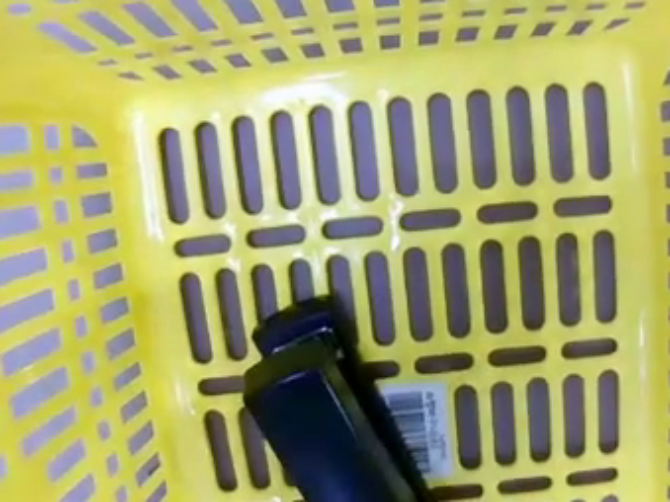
Q: Tell me the distance from the viewpoint to the surface at (105, 167).
A: approximately 24.3 centimeters
Q: How far off is the surface at (8, 236) from the surface at (58, 66)?
A: approximately 5.0 centimeters
Q: Work out how far the surface at (58, 66) is from the camera's viewpoint.
A: approximately 19.5 centimeters
